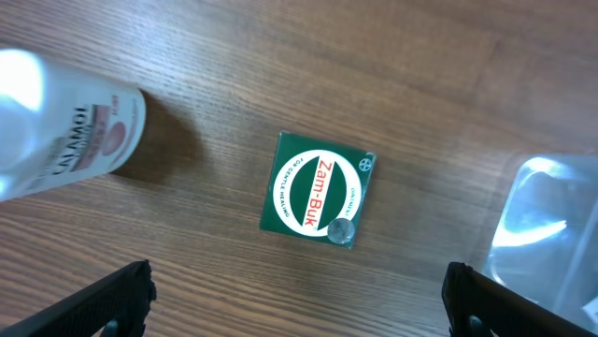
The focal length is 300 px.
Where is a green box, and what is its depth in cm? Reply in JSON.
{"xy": [320, 176], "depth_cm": 19.0}
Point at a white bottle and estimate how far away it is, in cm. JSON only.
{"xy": [73, 112], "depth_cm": 12.7}
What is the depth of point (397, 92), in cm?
21.2
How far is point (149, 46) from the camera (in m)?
0.200
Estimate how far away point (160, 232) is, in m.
0.215
